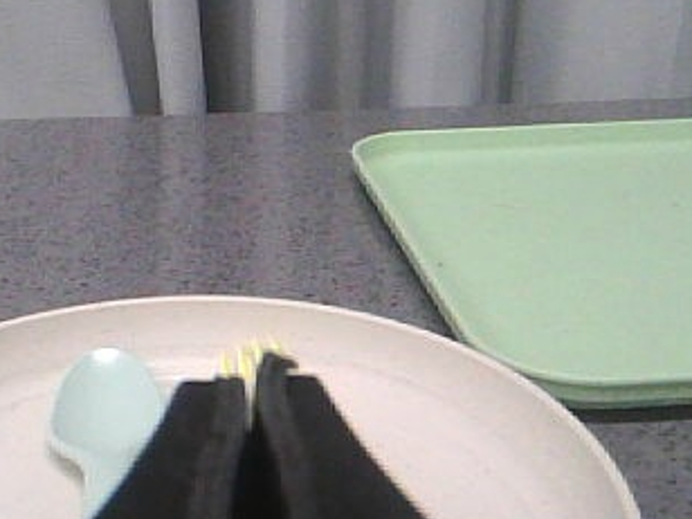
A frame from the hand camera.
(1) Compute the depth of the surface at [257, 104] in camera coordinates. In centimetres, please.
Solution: 68.5 centimetres
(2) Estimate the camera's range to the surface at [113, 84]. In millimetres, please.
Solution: 645 millimetres
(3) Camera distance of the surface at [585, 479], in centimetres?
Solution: 26.8 centimetres
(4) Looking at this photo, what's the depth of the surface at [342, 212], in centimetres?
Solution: 50.0 centimetres
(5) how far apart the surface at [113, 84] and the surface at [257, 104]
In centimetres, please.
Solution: 9.3 centimetres
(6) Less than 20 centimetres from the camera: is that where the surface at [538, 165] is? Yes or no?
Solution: no
